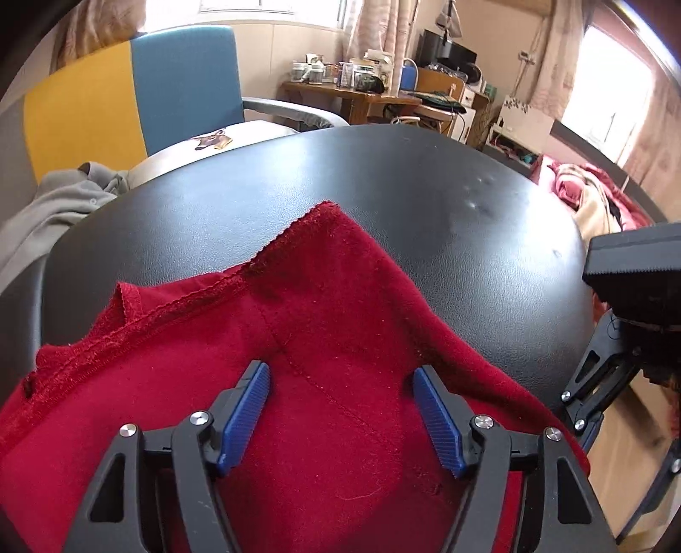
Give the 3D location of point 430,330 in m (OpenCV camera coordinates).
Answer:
(0.046, 0.017, 0.124)

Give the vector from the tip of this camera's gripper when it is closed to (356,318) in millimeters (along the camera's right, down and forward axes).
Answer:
(9, -23, 3)

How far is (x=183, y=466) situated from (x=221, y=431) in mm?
19

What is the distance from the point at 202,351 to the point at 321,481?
0.284 feet

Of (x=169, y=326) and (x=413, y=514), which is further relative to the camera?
(x=169, y=326)

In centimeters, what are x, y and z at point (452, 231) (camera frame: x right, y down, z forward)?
(12.2, -7.0, 25.6)

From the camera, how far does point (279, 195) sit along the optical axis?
260 millimetres

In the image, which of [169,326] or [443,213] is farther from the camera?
[443,213]

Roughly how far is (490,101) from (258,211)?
111.90 inches

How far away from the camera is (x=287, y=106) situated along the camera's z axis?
614 millimetres

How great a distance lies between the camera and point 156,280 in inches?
6.78

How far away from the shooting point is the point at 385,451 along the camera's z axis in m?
0.101

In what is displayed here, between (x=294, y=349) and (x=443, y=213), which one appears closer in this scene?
(x=294, y=349)

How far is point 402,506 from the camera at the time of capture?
3.30 inches

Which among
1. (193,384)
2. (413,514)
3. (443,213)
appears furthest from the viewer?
(443,213)

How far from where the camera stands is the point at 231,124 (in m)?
0.707

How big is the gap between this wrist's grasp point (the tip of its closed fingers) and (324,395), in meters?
0.019

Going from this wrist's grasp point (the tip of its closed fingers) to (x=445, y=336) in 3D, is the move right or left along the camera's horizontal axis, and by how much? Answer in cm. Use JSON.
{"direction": "right", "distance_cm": 5.4}

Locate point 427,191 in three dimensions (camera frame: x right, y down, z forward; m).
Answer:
(0.115, -0.137, 0.308)

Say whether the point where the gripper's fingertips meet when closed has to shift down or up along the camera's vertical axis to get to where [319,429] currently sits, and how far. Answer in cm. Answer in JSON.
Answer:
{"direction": "down", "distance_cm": 2.5}

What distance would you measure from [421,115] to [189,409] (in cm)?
164.6

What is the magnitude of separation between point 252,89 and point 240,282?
126.1 cm

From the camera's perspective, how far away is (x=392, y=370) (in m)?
0.122

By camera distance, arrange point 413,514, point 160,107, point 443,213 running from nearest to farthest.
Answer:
point 413,514 < point 443,213 < point 160,107

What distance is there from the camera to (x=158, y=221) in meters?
0.217

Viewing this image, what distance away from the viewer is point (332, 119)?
55.9cm

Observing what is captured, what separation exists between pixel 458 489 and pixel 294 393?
9.2 centimetres
